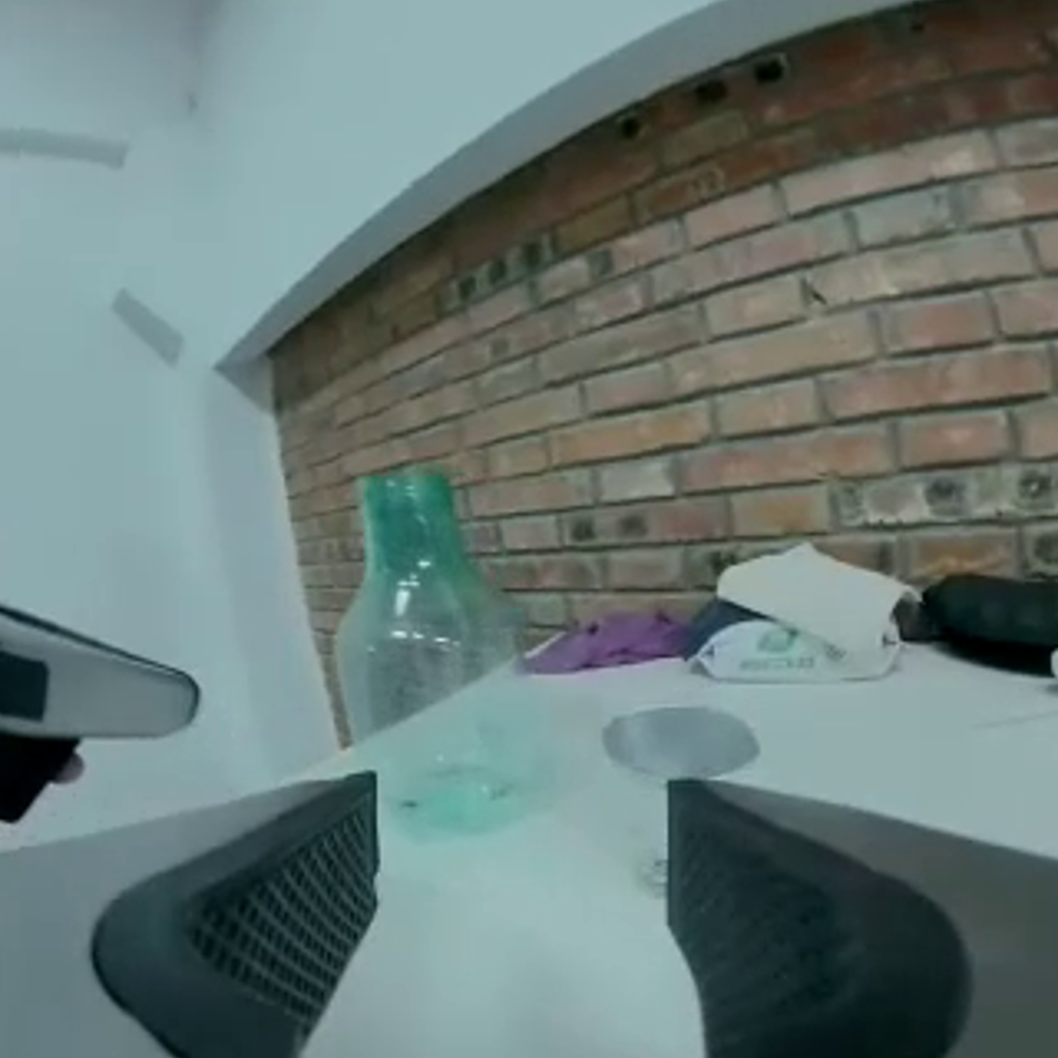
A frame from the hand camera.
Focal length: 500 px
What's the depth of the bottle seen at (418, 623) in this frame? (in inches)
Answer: Depth: 11.6in.
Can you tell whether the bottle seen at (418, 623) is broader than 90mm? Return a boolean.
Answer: True
